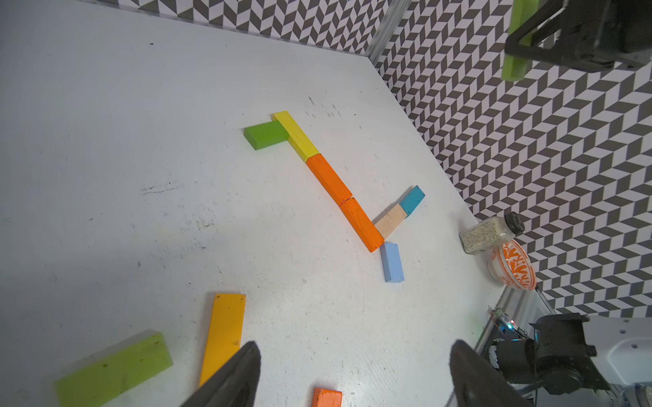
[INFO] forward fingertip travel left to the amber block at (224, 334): 8.6 centimeters
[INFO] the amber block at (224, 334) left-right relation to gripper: left
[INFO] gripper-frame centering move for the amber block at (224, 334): 11.6 centimeters to the left, 10.9 centimeters down
